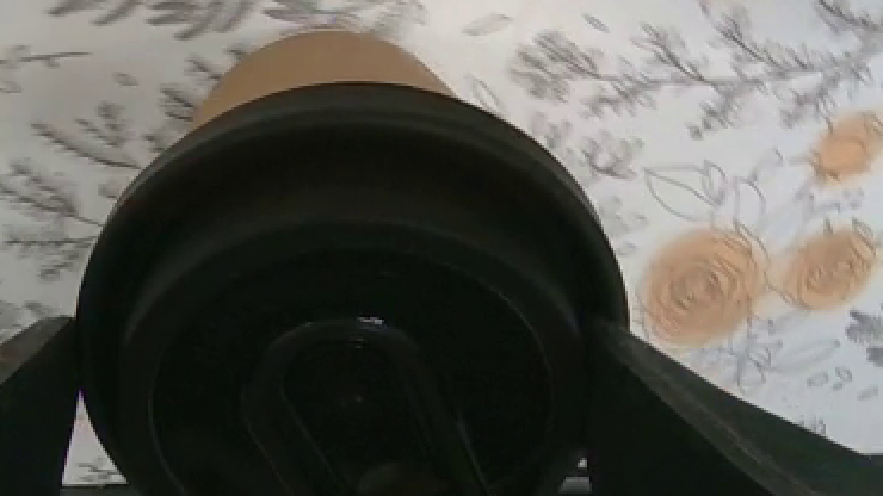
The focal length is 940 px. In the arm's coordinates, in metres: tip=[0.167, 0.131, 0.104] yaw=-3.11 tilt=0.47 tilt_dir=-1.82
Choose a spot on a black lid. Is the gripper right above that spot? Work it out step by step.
Black lid: pixel (340, 296)
Spot straight below the gripper: (328, 345)
Error right in the image ~ 0.000 m
Error up in the image ~ 0.013 m
Image right, in the arm's axes = (cos(yaw), sin(yaw)) = (cos(-3.11), sin(-3.11)) = (-1.000, -0.032)
Image up, in the arm's axes = (-sin(yaw), cos(yaw)) = (0.032, -1.000)
Move = error right * image right + error up * image up = 0.000 * (-1.000, -0.032) + 0.013 * (0.032, -1.000) = (0.000, -0.013) m
New position = tip + move = (0.167, 0.131) + (0.000, -0.013) = (0.167, 0.118) m
Distance to move = sqrt(0.000**2 + (-0.013)**2) = 0.013 m
Lined up (within 0.02 m)? 0.013 < 0.02, so yes
